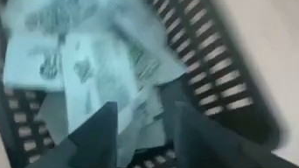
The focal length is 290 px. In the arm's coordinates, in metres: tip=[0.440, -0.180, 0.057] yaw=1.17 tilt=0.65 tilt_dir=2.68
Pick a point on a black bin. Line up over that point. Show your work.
Black bin: pixel (213, 75)
Spot straight below the gripper: (132, 133)
Offset right in the picture ≈ 0.043 m
Offset up in the picture ≈ 0.029 m
Picture right, in the arm's axes = (cos(yaw), sin(yaw)) = (cos(1.17), sin(1.17)) = (0.390, 0.921)
Picture up, in the arm's axes = (-sin(yaw), cos(yaw)) = (-0.921, 0.390)
Move = offset right × picture right + offset up × picture up = 0.043 × (0.390, 0.921) + 0.029 × (-0.921, 0.390) = (-0.010, 0.051) m
Target = tip + move = (0.440, -0.180) + (-0.010, 0.051) = (0.430, -0.129) m
Length of the move = √((-0.010)² + 0.051²) = 0.052 m
Lined up to begin with (within 0.02 m)? 0.052 ≥ 0.02, so no
